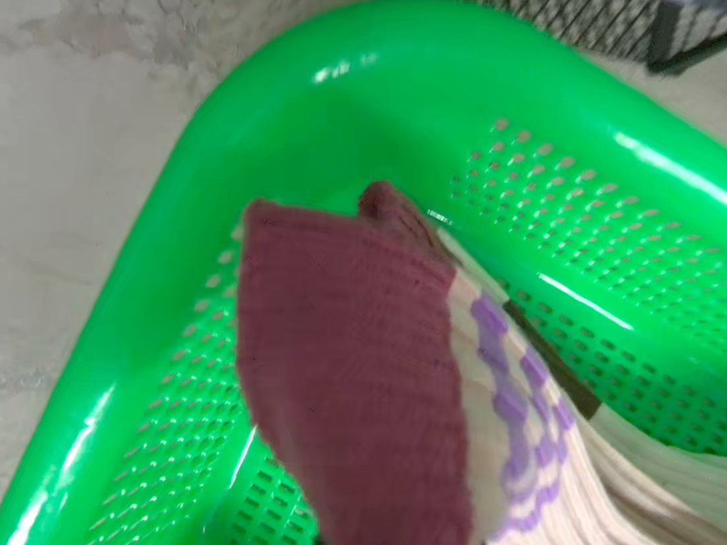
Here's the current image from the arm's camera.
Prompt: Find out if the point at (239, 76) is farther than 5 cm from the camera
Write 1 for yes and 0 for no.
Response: 1

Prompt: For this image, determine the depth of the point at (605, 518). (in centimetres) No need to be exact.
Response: 15

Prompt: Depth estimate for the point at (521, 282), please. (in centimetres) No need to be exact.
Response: 19

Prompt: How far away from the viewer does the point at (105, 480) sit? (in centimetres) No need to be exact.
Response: 13

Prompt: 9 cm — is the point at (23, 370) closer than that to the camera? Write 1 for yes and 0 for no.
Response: 0

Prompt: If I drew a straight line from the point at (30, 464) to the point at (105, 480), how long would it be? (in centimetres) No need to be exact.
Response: 2

